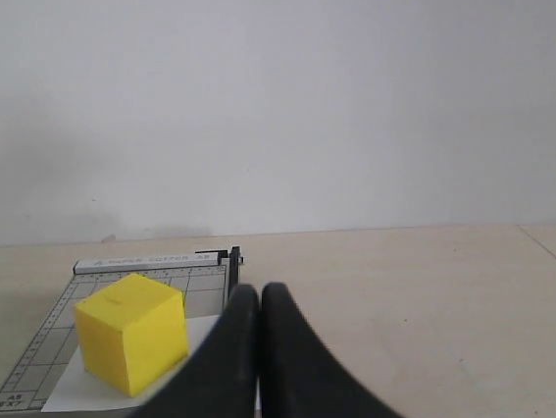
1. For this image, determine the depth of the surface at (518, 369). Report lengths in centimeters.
around 44.8 centimeters
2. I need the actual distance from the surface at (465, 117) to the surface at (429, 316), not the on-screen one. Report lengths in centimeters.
around 28.5 centimeters
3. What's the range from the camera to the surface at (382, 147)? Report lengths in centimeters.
around 66.9 centimeters
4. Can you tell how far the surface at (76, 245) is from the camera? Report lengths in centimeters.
around 69.8 centimeters
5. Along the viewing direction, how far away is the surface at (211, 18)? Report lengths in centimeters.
around 59.3 centimeters
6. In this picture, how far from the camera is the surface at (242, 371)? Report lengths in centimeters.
around 8.1 centimeters
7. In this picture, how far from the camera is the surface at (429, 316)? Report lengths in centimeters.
around 52.2 centimeters
